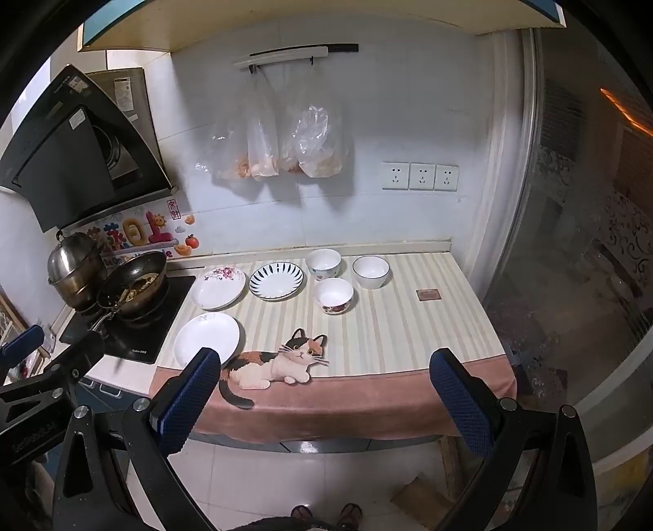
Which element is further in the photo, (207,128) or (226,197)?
(226,197)

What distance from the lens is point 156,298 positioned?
0.69 meters

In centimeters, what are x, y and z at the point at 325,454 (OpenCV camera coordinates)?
(-1.0, 85.2, 101.2)

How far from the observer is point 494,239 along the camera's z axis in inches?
26.82

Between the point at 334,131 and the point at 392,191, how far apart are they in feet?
1.00

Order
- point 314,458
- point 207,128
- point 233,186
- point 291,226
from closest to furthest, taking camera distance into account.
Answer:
1. point 207,128
2. point 233,186
3. point 291,226
4. point 314,458

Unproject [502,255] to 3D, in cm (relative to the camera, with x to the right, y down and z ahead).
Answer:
(56.7, -7.2, 67.7)

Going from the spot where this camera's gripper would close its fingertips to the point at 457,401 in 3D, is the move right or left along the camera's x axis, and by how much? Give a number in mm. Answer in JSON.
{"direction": "right", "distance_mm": 51}

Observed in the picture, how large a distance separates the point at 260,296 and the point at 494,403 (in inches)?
29.31

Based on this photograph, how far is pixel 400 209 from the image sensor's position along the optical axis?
803mm

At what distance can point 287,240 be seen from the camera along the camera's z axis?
0.88m

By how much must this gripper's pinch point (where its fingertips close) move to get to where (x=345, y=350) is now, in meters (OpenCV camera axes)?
(0.043, 0.143, 0.483)

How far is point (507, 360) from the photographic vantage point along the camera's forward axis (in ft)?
1.71

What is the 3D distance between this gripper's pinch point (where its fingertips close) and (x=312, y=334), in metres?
0.54

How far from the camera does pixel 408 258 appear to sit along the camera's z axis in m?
0.88

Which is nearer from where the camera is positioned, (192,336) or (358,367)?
(358,367)

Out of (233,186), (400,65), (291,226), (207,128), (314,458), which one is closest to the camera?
(400,65)

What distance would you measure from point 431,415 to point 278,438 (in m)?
0.40

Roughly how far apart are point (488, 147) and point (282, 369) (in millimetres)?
859

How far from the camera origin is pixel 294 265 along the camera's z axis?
86.3 centimetres

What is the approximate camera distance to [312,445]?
865 millimetres

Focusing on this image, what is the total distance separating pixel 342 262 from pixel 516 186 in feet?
2.07

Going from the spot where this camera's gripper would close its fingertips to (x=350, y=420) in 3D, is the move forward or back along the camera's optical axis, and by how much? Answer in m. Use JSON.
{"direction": "forward", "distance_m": 0.384}

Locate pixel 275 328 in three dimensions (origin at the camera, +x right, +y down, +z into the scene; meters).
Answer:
(-0.142, 0.138, 0.678)

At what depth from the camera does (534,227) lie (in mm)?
590

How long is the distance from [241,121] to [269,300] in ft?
1.73

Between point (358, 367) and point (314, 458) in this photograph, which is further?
point (314, 458)
